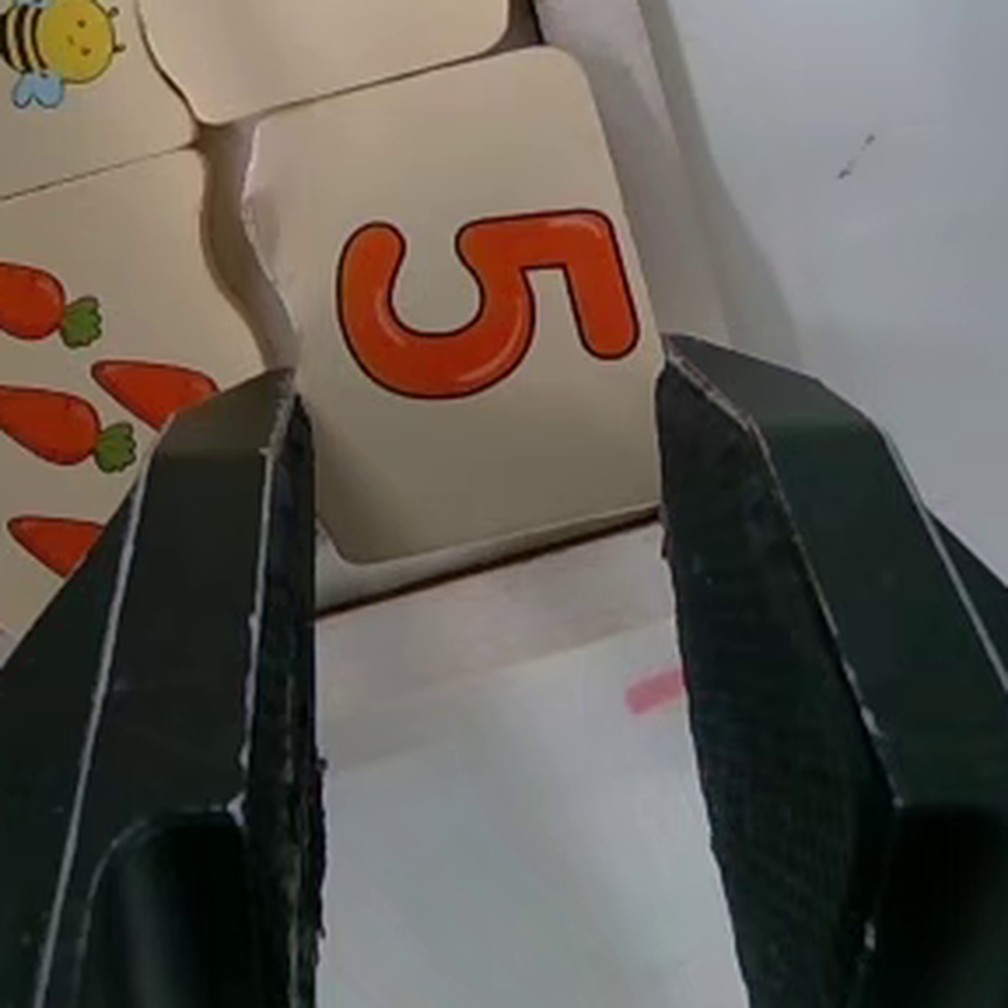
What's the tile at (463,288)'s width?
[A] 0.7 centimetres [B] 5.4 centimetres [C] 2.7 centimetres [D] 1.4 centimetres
[C]

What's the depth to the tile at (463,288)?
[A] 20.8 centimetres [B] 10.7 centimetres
[B]

